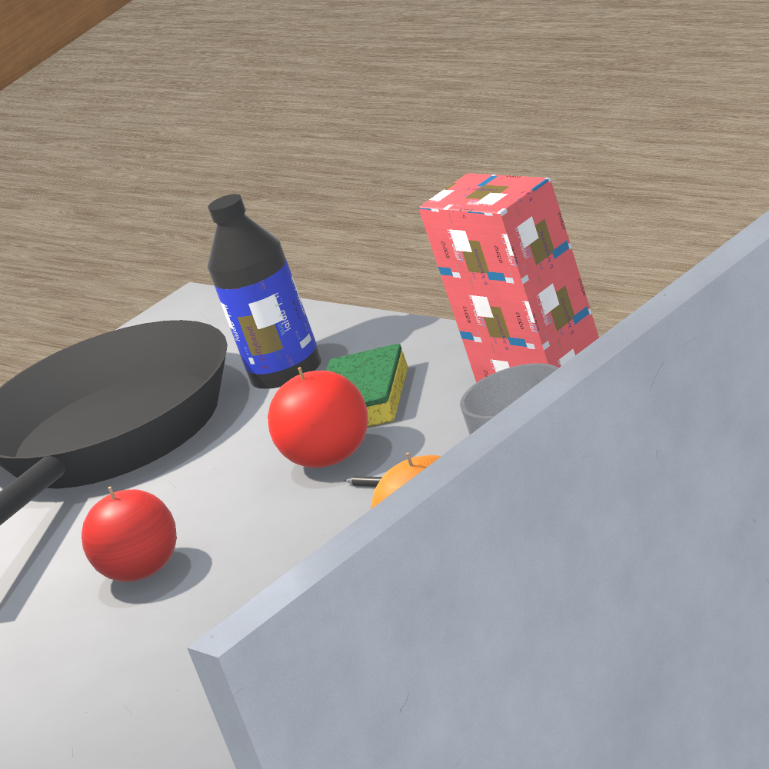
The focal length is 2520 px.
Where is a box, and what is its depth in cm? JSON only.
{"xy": [508, 271], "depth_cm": 198.0}
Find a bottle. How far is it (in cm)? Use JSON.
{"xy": [259, 297], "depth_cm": 216.8}
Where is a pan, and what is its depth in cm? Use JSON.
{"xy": [107, 406], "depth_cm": 227.4}
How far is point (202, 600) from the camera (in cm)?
189.6
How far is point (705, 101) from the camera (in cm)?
486.3
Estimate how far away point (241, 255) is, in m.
2.16
